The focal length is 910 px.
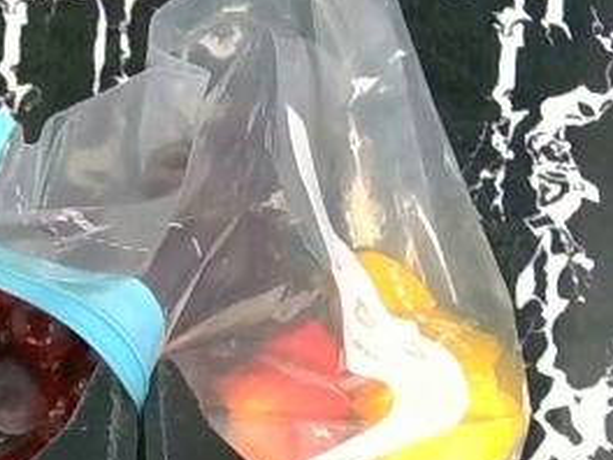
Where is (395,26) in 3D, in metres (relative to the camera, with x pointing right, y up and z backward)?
(0.033, 0.077, -0.357)

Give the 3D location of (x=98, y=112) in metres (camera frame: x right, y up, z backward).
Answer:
(-0.080, 0.045, -0.344)

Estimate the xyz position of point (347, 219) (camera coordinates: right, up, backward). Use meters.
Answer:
(0.014, 0.004, -0.345)

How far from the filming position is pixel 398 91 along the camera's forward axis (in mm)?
356

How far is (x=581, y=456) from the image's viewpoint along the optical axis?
1.198 feet

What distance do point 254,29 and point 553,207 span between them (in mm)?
132

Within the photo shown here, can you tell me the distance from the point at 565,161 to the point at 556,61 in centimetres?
3.7

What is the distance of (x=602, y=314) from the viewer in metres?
0.365

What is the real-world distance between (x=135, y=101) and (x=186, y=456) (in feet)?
0.859

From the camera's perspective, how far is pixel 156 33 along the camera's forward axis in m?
0.351

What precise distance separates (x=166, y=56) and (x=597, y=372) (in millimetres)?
204

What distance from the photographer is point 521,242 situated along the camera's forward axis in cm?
36.2

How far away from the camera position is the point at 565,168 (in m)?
0.363

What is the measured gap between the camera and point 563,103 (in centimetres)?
36.2

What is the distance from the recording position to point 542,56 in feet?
1.186

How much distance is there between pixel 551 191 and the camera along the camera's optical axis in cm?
36.2
